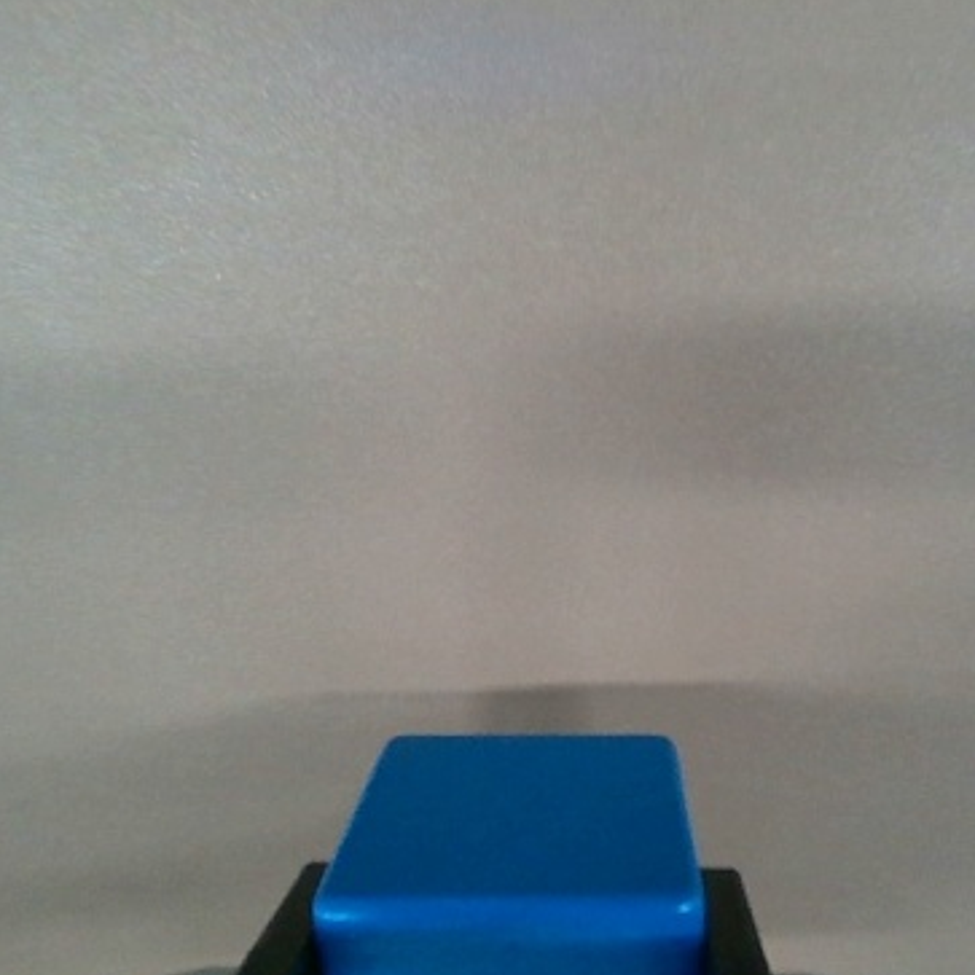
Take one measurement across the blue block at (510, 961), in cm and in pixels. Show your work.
True span: about 4.8 cm
Edge pixels: (323, 961), (699, 961)
Span in pixels = 699 - 323 = 376 px
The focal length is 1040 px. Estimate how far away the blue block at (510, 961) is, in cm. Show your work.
Distance from the camera = focal length * true span / span in pixels = 1040 * 4.8 / 376 = 13.3 cm
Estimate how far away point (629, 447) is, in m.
0.20
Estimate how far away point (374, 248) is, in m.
0.19
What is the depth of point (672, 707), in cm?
21.1
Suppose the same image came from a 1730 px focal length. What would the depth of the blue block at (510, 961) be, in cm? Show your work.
Distance from the camera = focal length * true span / span in pixels = 1730 * 4.8 / 376 = 22.1 cm
